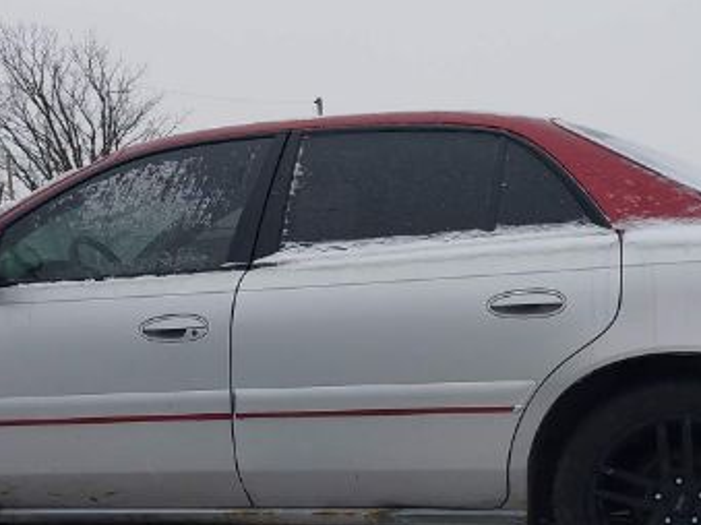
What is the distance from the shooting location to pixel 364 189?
395 centimetres

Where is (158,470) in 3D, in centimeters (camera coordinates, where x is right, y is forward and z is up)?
(-63, 383, -68)

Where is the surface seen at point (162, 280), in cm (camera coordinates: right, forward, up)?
(-63, 394, -6)

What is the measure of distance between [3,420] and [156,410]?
55 centimetres

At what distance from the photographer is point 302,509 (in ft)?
12.5

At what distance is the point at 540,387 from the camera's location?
3548 mm

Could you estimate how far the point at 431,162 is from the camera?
3.95m

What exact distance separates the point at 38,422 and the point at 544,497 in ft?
5.53

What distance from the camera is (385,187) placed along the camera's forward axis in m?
3.94

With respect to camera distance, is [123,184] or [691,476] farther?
[123,184]

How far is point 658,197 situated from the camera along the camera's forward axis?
12.3ft

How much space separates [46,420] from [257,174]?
3.57 feet

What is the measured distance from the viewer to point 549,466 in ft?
12.1

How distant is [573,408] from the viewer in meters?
3.61

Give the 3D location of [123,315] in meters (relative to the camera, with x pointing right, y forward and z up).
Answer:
(-0.75, 3.89, -0.18)

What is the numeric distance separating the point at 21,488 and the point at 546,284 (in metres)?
1.89

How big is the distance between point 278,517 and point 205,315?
2.32 ft

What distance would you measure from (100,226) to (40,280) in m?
0.28

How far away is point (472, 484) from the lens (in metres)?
3.64
